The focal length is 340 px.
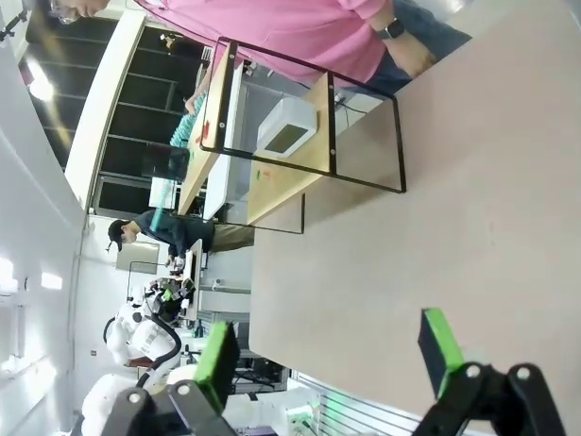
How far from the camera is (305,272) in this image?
2.863 feet

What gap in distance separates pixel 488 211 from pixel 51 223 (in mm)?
4095

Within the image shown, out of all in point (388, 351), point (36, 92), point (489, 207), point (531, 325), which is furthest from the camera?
point (36, 92)

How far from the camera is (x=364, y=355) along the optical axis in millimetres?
594

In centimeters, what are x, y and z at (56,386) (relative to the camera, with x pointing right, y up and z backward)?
(-288.3, -204.8, -313.4)

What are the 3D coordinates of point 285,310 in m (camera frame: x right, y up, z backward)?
(-0.014, -0.264, -0.948)

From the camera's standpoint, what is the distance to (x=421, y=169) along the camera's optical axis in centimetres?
53.9

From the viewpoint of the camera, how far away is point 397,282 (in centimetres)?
55.2

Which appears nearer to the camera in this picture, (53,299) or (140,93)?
(53,299)

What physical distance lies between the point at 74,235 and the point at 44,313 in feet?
4.316

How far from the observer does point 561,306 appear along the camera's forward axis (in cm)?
28.5

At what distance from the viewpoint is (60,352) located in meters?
3.450

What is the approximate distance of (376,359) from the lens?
559mm

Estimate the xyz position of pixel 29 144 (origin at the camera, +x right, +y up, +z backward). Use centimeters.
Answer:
(-233.3, 66.8, -239.3)

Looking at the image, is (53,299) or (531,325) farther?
(53,299)

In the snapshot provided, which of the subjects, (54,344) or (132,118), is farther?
(132,118)

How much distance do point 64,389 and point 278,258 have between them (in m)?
4.333

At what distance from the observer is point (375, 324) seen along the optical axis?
1.909 feet

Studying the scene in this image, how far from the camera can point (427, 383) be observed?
44.1 cm

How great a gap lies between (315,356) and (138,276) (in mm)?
3895

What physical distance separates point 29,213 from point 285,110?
328.1cm

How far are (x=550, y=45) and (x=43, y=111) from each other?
5761 millimetres

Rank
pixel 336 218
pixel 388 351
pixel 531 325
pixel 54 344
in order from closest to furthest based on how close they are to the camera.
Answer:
pixel 531 325
pixel 388 351
pixel 336 218
pixel 54 344
